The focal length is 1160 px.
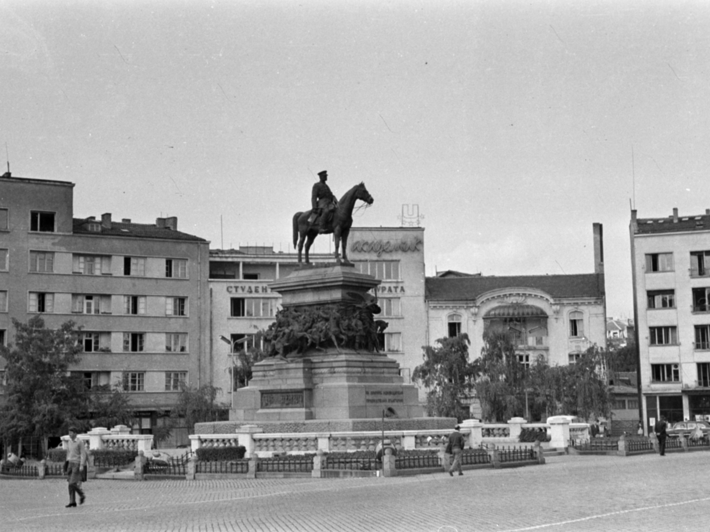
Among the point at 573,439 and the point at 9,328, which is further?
the point at 9,328

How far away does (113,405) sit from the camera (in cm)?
7163

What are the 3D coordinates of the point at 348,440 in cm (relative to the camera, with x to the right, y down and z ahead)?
(-20, 533, 3535)

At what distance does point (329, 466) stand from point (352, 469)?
0.75m

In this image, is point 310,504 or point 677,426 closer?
point 310,504

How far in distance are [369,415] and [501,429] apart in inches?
432

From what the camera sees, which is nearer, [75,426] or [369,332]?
[369,332]

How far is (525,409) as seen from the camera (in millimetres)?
77027

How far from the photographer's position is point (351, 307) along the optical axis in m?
40.3

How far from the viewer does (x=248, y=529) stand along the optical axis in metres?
19.7

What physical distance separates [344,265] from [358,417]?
19.3 feet

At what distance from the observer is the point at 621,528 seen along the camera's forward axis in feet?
59.2

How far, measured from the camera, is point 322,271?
41.2 meters

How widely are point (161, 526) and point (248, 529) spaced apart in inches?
66.2

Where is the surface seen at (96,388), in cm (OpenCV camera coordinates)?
(-1640, 777, 7384)

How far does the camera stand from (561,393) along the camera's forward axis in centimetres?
7975

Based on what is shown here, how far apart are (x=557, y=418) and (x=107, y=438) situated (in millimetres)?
17718

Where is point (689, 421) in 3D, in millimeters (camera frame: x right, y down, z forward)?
(21537, 10026, 74624)

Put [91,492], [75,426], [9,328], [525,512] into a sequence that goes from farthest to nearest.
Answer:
[9,328] > [75,426] > [91,492] > [525,512]

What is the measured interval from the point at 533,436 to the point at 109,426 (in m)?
33.6

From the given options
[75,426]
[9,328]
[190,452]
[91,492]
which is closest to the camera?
[91,492]

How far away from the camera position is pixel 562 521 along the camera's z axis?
19.1m

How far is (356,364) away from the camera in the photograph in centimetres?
3900
